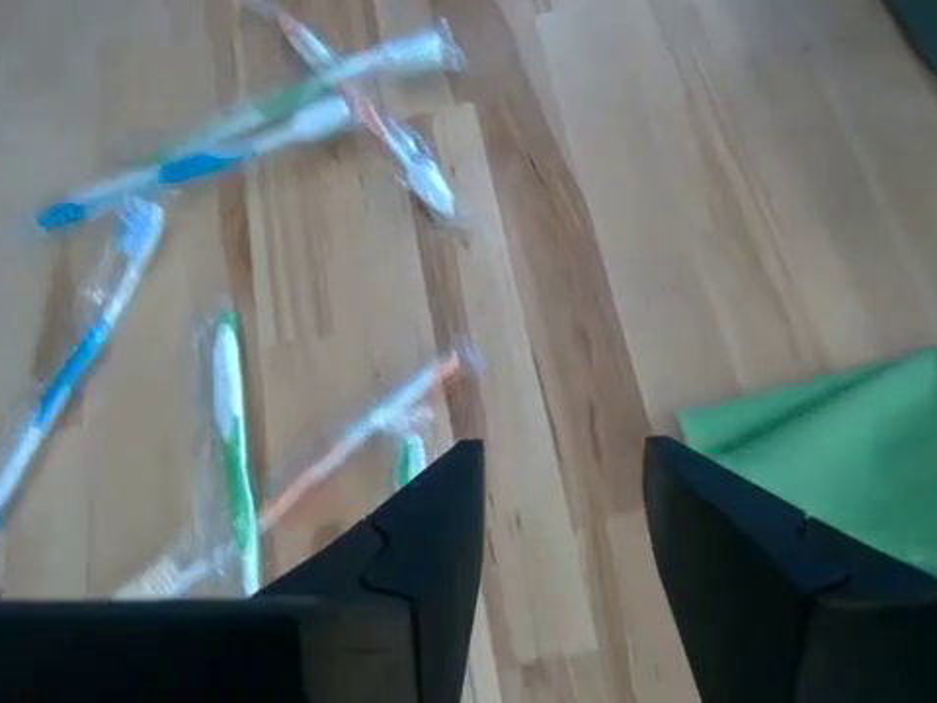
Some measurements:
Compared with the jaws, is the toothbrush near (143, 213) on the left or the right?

left

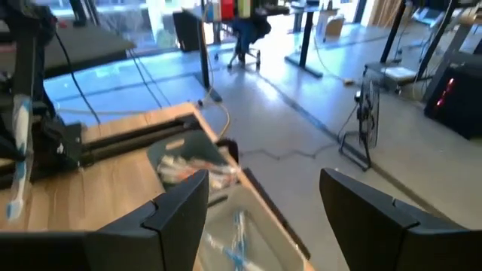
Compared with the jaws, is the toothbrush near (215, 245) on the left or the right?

left

